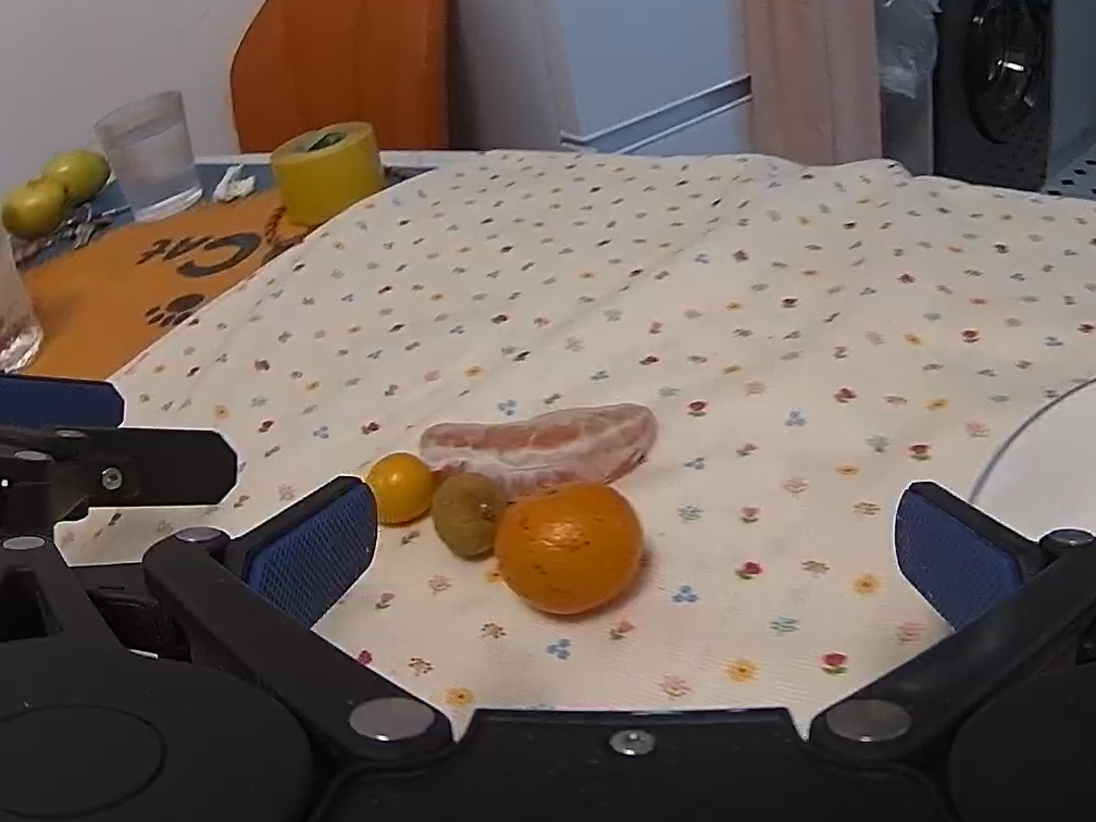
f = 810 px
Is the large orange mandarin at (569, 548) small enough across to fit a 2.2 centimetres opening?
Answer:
No.
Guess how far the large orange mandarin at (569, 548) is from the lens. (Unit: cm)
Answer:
22.3
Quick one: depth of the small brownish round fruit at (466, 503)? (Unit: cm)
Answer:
25.5
